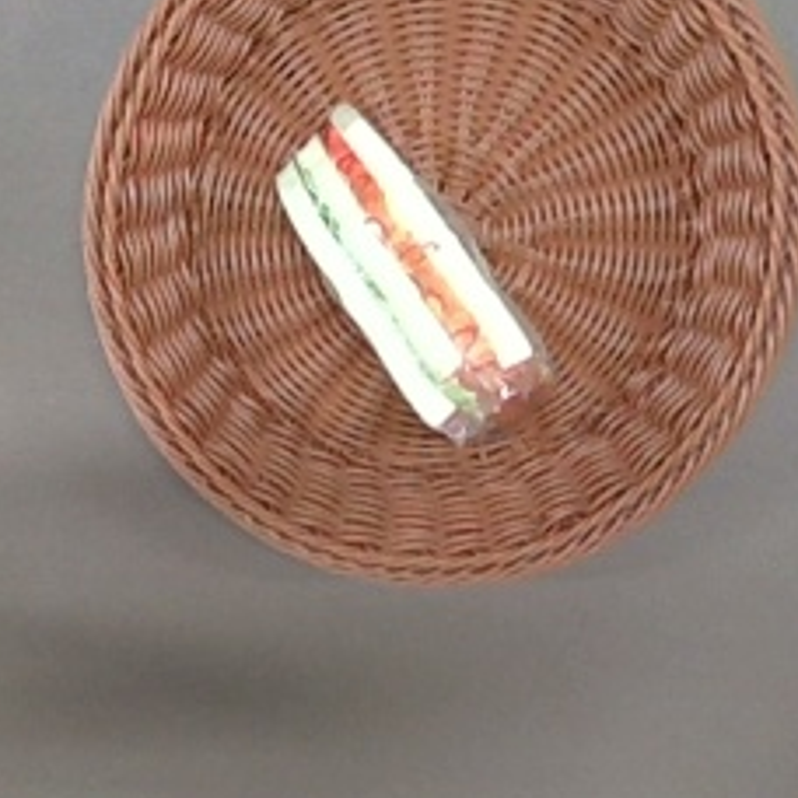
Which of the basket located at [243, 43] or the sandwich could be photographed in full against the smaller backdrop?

the sandwich

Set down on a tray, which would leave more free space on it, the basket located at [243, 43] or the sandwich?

the sandwich

